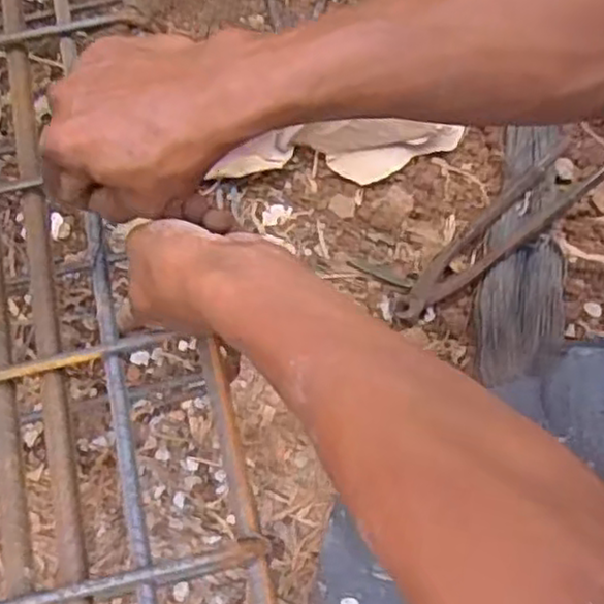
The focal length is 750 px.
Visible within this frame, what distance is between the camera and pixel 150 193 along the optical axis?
36.6cm

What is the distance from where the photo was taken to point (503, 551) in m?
0.215

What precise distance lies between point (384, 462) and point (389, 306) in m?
0.430

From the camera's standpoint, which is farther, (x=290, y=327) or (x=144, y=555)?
(x=144, y=555)

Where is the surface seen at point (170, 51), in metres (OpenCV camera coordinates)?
(-0.063, -0.120, 0.359)

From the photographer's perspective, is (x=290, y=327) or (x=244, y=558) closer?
(x=290, y=327)

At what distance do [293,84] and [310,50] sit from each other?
0.053 feet

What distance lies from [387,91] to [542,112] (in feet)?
0.229

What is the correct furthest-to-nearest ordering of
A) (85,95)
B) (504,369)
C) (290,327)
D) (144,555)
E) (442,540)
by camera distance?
(504,369), (144,555), (85,95), (290,327), (442,540)

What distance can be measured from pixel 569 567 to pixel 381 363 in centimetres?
9.7

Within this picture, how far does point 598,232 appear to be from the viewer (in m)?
0.686

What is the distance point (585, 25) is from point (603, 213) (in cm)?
42.1

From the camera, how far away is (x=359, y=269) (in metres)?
0.681

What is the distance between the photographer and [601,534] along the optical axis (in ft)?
0.708

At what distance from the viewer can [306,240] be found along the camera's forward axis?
68.8 centimetres

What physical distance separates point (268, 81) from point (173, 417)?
369 mm

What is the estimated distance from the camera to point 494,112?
334 mm

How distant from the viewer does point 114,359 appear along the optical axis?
43.5 centimetres

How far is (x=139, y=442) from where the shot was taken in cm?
62.1

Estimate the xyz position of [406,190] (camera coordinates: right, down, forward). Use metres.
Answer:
(0.098, -0.104, 0.702)

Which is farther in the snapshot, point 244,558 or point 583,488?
point 244,558

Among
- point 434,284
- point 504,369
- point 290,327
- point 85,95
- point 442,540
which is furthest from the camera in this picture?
point 434,284

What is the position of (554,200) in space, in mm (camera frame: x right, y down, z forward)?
(218, -87, 645)
